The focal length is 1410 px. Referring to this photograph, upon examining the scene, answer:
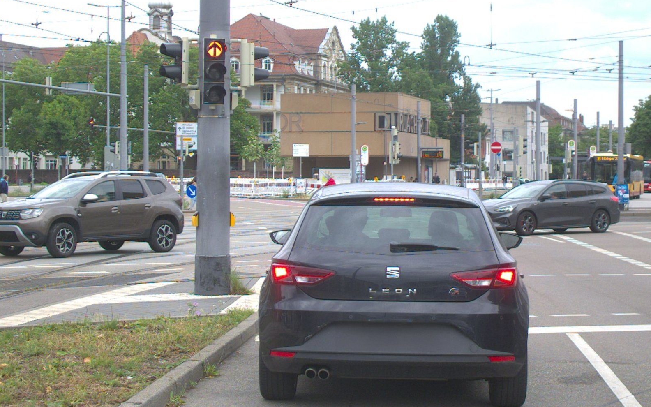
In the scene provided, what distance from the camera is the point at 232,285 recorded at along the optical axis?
1749 cm

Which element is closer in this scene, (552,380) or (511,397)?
(511,397)

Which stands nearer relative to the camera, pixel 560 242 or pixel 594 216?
pixel 560 242

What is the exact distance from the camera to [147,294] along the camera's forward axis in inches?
691

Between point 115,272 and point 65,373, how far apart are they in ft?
41.9

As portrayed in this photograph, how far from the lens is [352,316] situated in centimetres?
866

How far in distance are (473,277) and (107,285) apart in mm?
11563

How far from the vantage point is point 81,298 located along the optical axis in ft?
56.1

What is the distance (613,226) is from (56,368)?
3043 centimetres

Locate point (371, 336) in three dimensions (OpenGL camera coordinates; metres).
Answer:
(0.28, -0.80, -8.54)

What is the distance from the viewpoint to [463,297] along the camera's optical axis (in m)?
8.50

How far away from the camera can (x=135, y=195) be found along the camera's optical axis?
28629mm

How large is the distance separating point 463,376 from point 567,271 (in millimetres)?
15072

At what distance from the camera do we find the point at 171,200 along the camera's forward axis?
29.2m

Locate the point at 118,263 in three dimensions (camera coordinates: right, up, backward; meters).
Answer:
(-3.61, -1.04, -24.50)

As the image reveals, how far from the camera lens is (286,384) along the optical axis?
8974 mm

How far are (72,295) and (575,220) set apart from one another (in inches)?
883

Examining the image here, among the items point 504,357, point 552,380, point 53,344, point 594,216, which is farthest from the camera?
point 594,216

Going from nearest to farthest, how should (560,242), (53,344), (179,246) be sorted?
(53,344) < (179,246) < (560,242)

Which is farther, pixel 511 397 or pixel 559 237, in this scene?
pixel 559 237

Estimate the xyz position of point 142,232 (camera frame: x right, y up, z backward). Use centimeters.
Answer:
(-370, -59, -2853)

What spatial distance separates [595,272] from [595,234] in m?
13.2

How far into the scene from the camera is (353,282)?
8505 millimetres
